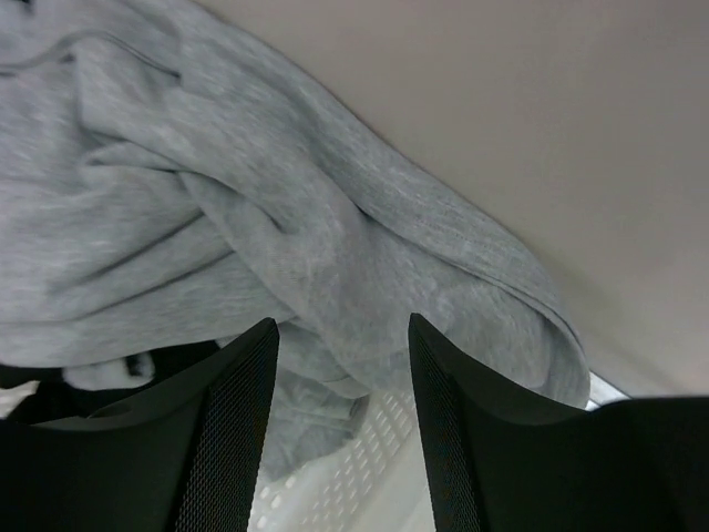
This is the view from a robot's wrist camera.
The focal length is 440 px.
[INFO] pixel (x=185, y=119) distance from viewpoint: 0.18 m
[INFO] distant one of pixel (x=78, y=259), pixel (x=33, y=99): pixel (x=33, y=99)
[INFO] further back: pixel (x=119, y=104) or pixel (x=309, y=466): pixel (x=309, y=466)
[INFO] viewer distance to pixel (x=331, y=514): 0.28 m
